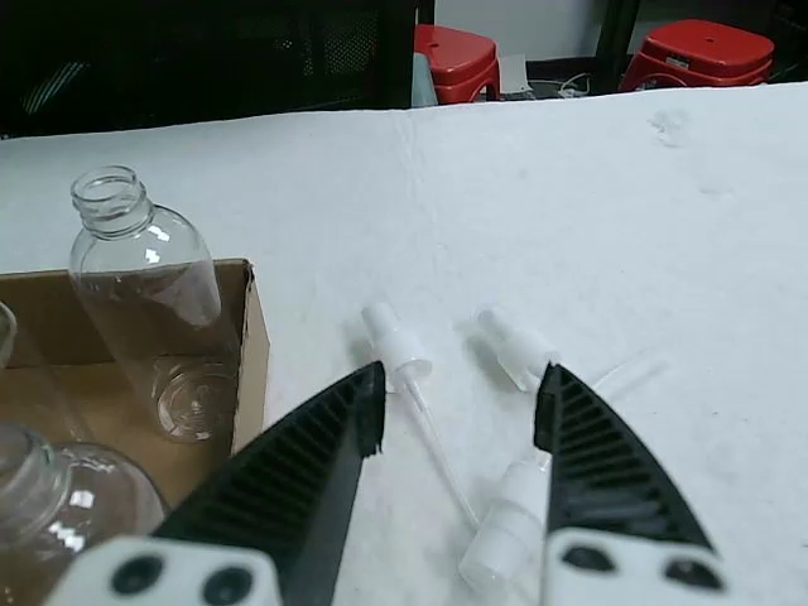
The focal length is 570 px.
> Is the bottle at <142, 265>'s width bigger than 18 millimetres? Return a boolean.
True
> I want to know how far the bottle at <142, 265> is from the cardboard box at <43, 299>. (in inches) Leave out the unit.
3.6
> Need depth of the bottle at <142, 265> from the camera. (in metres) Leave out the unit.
0.182
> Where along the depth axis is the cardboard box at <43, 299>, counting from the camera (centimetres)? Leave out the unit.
24.1
